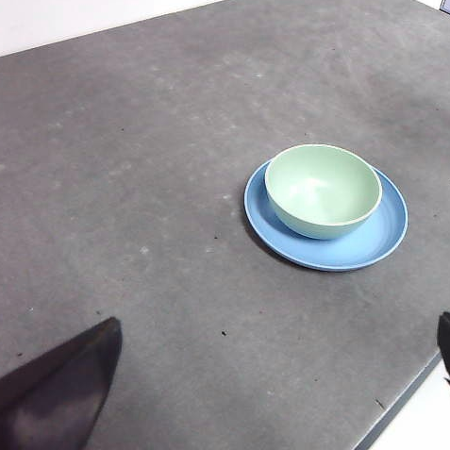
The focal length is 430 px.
Q: teleop check: sideways distance from claw to the green bowl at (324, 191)?
A: right: 54mm
Q: quick check: the blue plate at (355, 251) left or right of the tool tip
A: right
Q: How far is the blue plate beyond where the jaws currently end, along the gripper axis?
A: about 349mm
Q: How far does the hand need to go straight ahead to be even with the green bowl?
A: about 431mm
